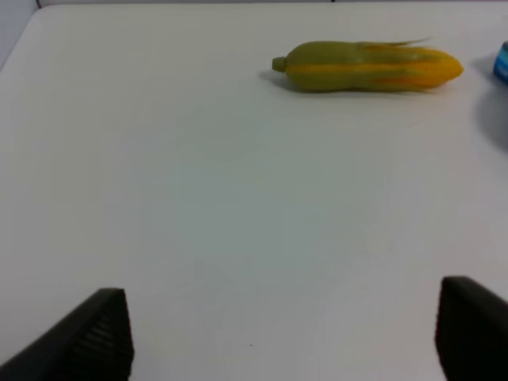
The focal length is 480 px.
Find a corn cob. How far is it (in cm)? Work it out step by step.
Position in the image: (367, 67)
Opposite edges: (272, 67), (461, 65)
Span in the image = √((461 - 272)² + (67 - 65)²) = 189 px
Physical span ≈ 18.5 cm
Depth = focal length × physical span / span in the image = 480 × 18.5 / 189 = 47.0 cm
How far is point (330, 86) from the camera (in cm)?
48.9
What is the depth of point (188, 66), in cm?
53.2
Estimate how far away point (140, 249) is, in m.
0.380
